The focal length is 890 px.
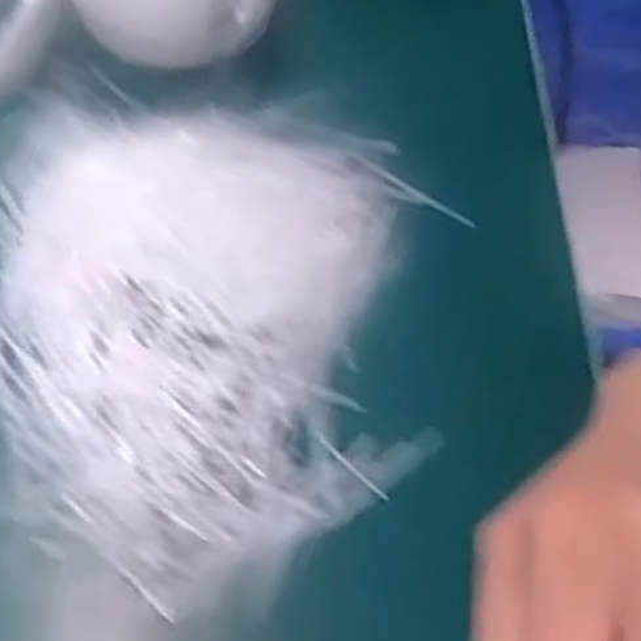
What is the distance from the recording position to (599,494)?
21.1 centimetres

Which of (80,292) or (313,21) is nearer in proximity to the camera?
(80,292)

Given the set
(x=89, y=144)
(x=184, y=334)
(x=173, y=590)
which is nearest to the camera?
(x=173, y=590)

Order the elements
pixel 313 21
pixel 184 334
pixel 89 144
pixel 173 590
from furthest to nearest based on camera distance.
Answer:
1. pixel 313 21
2. pixel 89 144
3. pixel 184 334
4. pixel 173 590

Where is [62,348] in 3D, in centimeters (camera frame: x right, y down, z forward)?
(-11.0, 1.1, 37.9)

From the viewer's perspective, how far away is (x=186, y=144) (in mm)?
431

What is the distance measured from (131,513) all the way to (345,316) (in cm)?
12.2

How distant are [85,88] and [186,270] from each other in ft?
0.421

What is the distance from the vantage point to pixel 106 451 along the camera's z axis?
36.0 cm

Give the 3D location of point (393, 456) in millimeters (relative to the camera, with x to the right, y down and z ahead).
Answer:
(27, 51, 376)

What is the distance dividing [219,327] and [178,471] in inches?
2.50

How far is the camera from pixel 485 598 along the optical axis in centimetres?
22.9

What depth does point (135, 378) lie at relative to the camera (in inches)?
14.70

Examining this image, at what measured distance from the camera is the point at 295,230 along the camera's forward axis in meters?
0.417

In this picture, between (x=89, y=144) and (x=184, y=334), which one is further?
(x=89, y=144)

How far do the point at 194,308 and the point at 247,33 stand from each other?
0.551 feet

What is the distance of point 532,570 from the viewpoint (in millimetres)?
213

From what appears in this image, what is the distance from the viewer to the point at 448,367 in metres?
0.399

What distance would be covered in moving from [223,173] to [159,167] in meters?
0.031

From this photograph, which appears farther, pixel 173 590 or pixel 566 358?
pixel 566 358

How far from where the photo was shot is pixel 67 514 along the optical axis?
1.145ft

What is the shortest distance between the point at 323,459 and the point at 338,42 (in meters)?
0.286

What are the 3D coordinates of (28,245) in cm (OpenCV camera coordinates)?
(-13.6, -3.4, 40.4)
